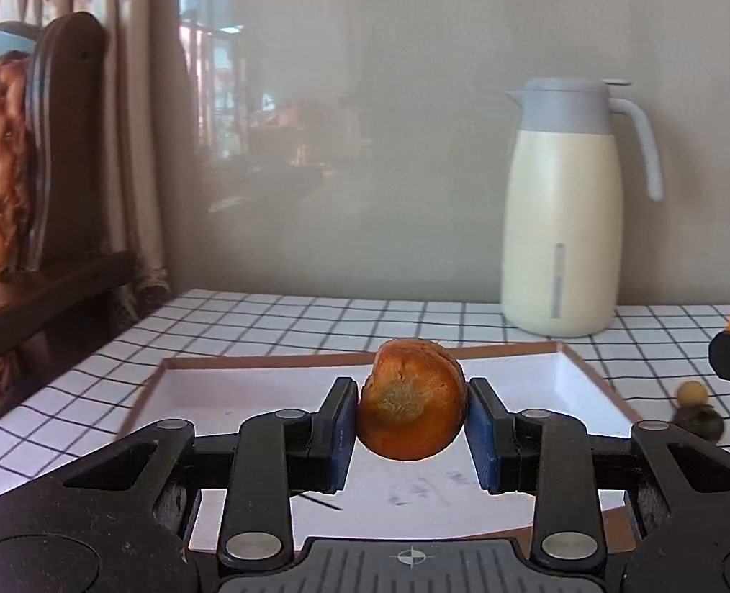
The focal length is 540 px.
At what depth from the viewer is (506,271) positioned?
585mm

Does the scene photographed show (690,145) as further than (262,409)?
Yes

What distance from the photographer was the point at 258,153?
28.28 inches

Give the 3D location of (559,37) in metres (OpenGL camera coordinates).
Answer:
(0.239, 0.324, -0.588)

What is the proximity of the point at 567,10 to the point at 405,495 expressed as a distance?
0.59 meters

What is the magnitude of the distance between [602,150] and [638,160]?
15.2 centimetres

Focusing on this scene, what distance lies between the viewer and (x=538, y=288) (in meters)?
0.55

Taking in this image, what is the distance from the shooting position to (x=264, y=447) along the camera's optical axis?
90 mm

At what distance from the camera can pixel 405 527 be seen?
0.30 metres

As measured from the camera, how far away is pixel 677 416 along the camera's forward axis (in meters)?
0.35

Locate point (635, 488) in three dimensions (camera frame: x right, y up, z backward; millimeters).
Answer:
(49, -36, -86)

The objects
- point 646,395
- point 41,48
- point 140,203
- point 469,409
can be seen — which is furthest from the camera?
point 140,203

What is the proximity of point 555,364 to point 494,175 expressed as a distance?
1.010 ft

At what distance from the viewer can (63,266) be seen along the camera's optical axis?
606mm

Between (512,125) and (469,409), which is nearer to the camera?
(469,409)

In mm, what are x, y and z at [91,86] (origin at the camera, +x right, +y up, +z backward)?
(-390, 284, -647)

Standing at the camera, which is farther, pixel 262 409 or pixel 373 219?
pixel 373 219

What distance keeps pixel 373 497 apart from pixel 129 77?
2.119ft

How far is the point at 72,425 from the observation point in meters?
0.40

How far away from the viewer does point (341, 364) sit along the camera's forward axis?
43.0 centimetres

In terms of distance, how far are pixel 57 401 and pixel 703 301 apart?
0.78 metres

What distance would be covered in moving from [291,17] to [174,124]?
0.760ft

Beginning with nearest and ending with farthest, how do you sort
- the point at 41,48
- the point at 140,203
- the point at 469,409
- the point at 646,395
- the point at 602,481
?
the point at 602,481 < the point at 469,409 < the point at 646,395 < the point at 41,48 < the point at 140,203
